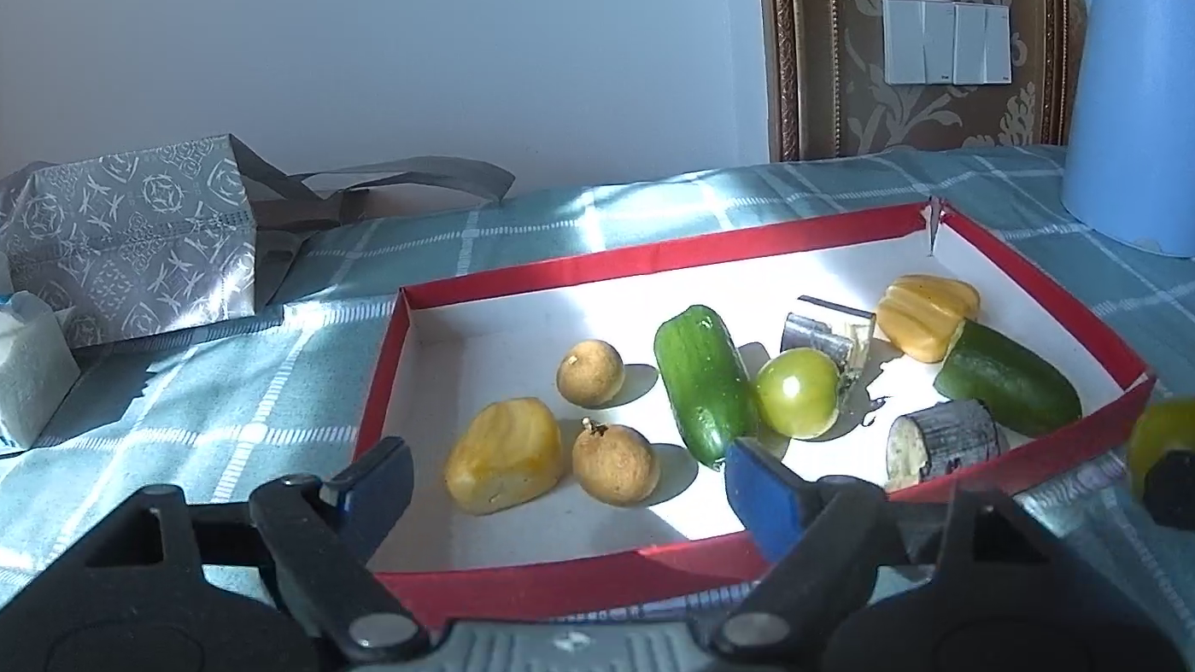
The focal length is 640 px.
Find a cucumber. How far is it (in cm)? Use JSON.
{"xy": [701, 369], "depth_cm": 23.2}
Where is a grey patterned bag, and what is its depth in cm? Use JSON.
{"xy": [170, 238], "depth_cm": 36.4}
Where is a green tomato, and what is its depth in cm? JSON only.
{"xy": [796, 388], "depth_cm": 21.4}
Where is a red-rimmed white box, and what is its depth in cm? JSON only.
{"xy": [469, 341], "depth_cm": 31.6}
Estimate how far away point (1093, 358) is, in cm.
21.2
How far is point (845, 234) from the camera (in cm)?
33.9
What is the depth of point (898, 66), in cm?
54.8
